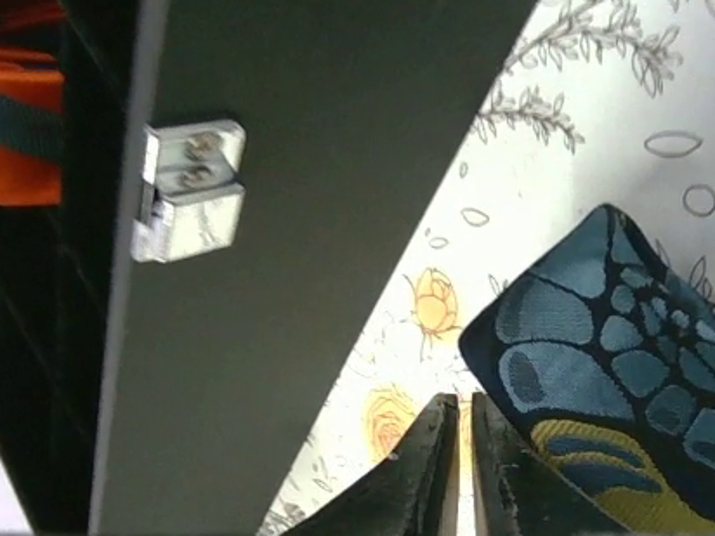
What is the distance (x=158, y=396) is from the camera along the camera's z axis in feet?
0.619

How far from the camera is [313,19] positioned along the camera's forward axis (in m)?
0.121

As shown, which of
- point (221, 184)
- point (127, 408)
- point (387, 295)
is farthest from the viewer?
point (387, 295)

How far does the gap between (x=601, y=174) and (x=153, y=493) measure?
0.169 m

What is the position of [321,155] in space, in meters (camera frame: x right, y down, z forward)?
(-0.006, -0.021, 0.149)

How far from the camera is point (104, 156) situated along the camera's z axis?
224 mm

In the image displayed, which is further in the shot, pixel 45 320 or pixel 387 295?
pixel 45 320

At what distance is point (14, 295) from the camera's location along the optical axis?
1.087 feet

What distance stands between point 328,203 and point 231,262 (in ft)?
0.077

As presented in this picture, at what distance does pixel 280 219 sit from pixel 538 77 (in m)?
0.060

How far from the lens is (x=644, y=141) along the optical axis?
0.439ft

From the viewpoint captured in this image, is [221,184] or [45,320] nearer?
[221,184]

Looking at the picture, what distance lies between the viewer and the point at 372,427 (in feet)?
0.788

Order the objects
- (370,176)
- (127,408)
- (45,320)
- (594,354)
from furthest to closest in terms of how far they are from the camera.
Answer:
(45,320) → (127,408) → (370,176) → (594,354)

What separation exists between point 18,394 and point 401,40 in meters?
0.315

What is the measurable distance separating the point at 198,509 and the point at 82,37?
0.162 m

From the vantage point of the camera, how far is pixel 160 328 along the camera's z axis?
0.166 meters

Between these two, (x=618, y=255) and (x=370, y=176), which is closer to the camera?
(x=618, y=255)

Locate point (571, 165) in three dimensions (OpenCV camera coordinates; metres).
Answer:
(0.044, -0.021, 0.149)

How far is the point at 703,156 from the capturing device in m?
0.125

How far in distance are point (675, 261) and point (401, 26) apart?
0.213 feet

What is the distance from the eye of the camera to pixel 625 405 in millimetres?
105

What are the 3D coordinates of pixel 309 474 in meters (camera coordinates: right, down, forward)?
(-0.017, 0.079, 0.286)
